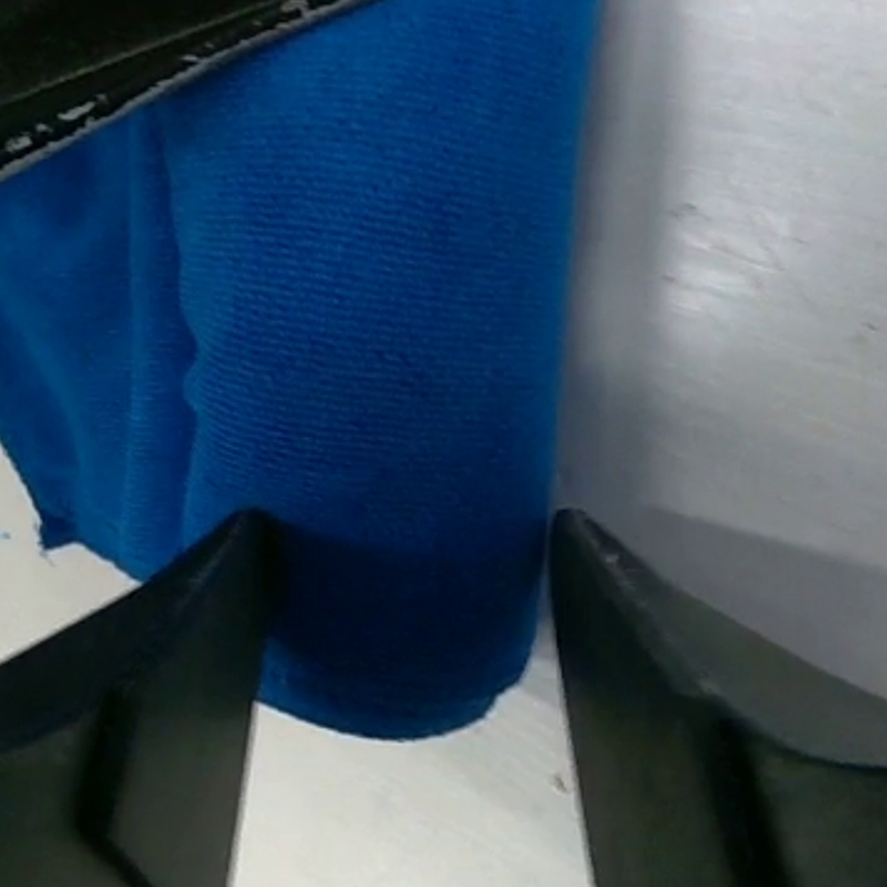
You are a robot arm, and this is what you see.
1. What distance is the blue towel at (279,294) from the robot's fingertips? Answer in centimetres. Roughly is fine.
4
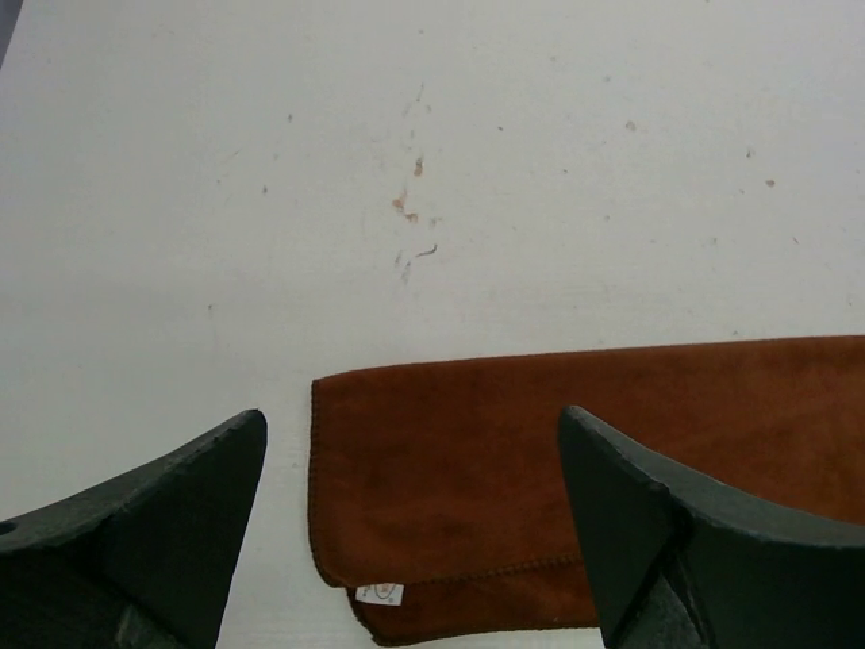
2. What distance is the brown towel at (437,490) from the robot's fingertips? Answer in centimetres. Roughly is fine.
16
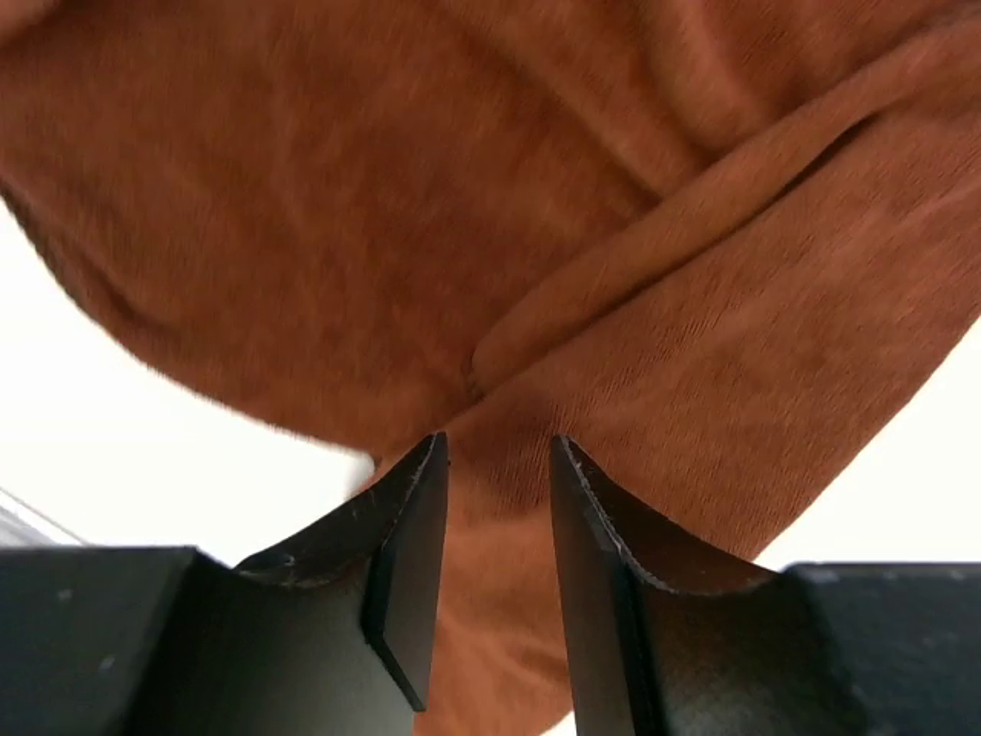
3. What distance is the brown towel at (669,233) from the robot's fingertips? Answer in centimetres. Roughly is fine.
7
